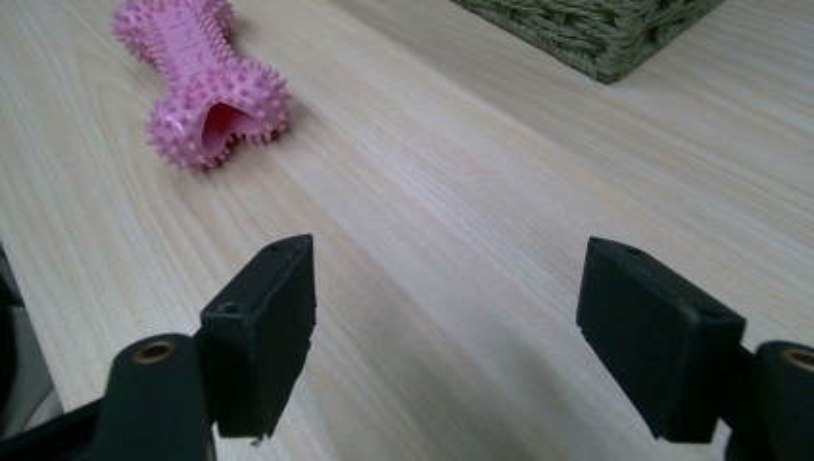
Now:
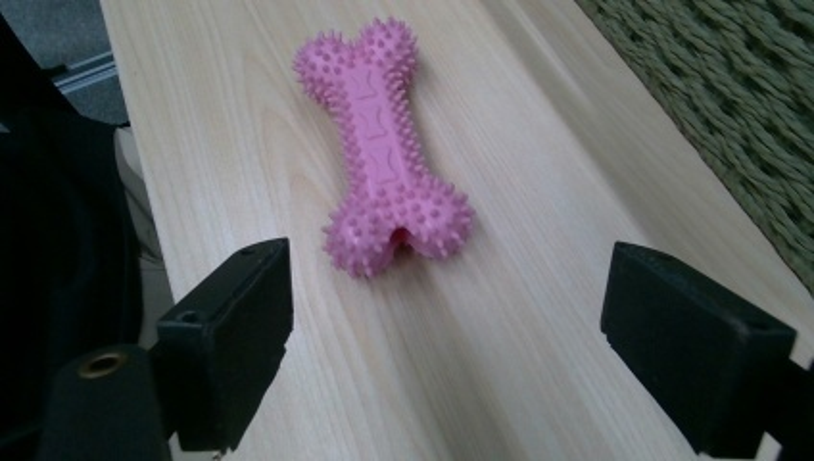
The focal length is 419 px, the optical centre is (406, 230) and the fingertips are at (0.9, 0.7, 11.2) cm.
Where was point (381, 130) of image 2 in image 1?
[191, 42]
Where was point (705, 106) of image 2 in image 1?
out of view
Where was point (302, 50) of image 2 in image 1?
[115, 11]
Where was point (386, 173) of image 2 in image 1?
[198, 67]
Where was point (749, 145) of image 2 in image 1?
out of view
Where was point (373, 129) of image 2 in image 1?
[183, 44]
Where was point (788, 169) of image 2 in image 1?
out of view
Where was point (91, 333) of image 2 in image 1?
out of view
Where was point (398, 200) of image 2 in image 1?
[209, 81]
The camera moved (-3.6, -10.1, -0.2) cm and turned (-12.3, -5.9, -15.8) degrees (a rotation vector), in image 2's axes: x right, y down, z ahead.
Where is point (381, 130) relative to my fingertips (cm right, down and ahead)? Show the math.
Match in image 1: (191, 42)
Lens distortion: small
Without the rotation = (191, 42) rotated by (12.3, 5.9, 15.8) degrees = (293, -121)
Disparity in y = -121 - 130 = -251 px
Pixels from centre = -121 - 230 = -351 px
Depth = (focal length * move down - pixels from centre * move ahead) / disparity = (419 * (-10.1) - (-351) * (-0.2)) / (-251) = (-4231.9 - 70.2) / (-251) = -4302.1 / (-251) = 17.1 cm
Right of the camera = (x - centre x) * depth / focal length = (381 - 406) * 17.1 / 419 = -1.0 cm
Down from the camera = (y - centre y) * depth / focal length = (130 - 230) * 17.1 / 419 = -4.1 cm
From the fingertips = (right, down, depth) - fingertips = (-1.0, -4.1, 17.1) - (0.9, 0.7, 11.2) = (-1.9, -4.8, 5.9) cm
Between the fingers? no
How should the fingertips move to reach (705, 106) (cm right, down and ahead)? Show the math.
Match in image 1: out of view, so can't triangulate
Depth ≈ 17.1 cm
Right of the camera ≈ 12.4 cm
Down from the camera ≈ -5.1 cm
From the fingertips = (right, down, depth) - fingertips = (12.4, -5.1, 17.1) - (0.9, 0.7, 11.2) = (11.5, -5.8, 5.9) cm
Between the fingers? no
